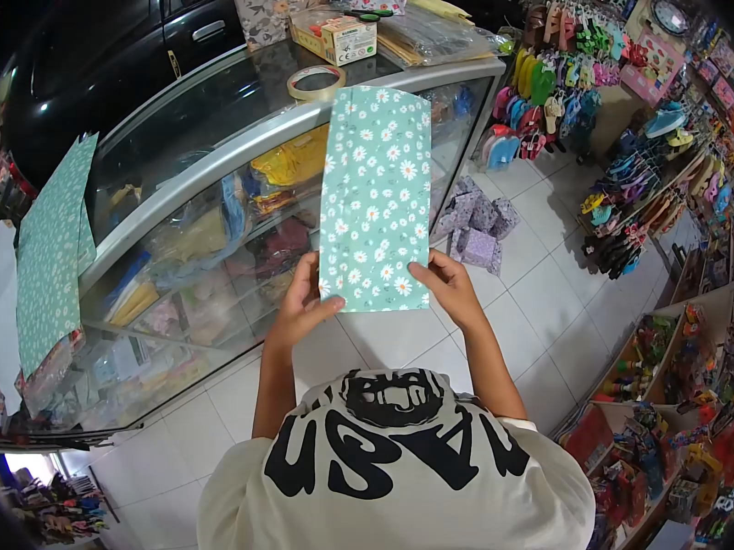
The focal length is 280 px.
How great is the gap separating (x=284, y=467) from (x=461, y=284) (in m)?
0.281

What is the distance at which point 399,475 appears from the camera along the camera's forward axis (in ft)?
0.575

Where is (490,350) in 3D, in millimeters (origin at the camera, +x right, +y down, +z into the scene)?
(160, 98, 332)

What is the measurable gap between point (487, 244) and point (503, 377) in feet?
3.654

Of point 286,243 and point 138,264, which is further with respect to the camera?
point 286,243

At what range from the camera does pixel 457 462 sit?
0.182 metres

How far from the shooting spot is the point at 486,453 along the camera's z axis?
187 mm

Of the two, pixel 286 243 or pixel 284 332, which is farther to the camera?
pixel 286 243

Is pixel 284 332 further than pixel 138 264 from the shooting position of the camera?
No

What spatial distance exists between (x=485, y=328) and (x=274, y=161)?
0.487 meters

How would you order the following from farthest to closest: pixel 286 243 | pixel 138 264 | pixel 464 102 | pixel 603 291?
pixel 603 291 → pixel 286 243 → pixel 464 102 → pixel 138 264

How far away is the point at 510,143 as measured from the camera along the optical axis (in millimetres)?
1252

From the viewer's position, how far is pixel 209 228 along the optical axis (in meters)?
0.451

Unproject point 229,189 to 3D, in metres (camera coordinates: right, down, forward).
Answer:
(-0.265, -0.166, 0.480)

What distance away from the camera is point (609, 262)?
43.01 inches

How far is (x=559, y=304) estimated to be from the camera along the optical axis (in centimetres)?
133.1

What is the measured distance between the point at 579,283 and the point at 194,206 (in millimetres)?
1818

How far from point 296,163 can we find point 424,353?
1031 millimetres

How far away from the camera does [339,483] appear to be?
169mm

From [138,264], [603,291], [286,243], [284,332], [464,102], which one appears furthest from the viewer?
[603,291]

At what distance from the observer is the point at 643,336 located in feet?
3.327

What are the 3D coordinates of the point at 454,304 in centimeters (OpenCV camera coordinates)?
(10.7, 3.6, 33.1)

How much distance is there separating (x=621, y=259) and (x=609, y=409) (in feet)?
2.486
